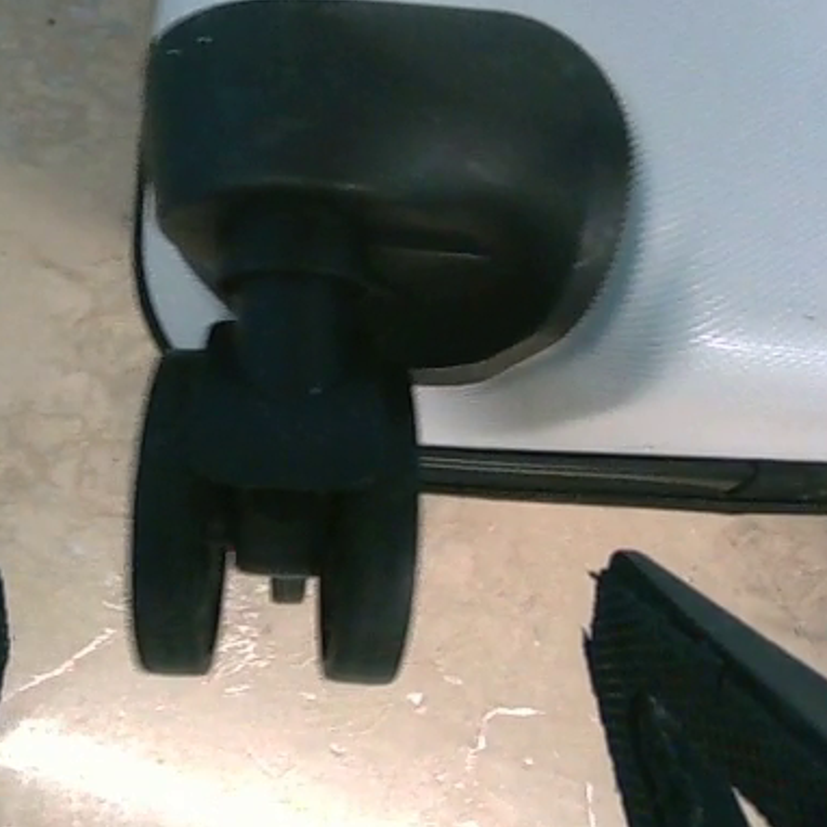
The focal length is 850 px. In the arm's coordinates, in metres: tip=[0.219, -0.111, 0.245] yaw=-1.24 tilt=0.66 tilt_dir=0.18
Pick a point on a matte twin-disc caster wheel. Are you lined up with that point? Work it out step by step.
Matte twin-disc caster wheel: pixel (278, 540)
Going straight down, the gripper lands at: (272, 569)
Error right in the image ≈ 0.000 m
Error up in the image ≈ 0.004 m
Image right, in the arm's axes = (cos(yaw), sin(yaw)) = (cos(-1.24), sin(-1.24)) = (0.325, -0.946)
Image up, in the arm's axes = (-sin(yaw), cos(yaw)) = (0.946, 0.325)
Move = error right × image right + error up × image up = 0.000 × (0.325, -0.946) + 0.004 × (0.946, 0.325) = (0.004, 0.001) m
New position = tip + move = (0.219, -0.111) + (0.004, 0.001) = (0.223, -0.110) m
Distance to move = √(0.004² + 0.001²) = 0.004 m
Lined up (within 0.02 m)? 0.004 < 0.02, so yes
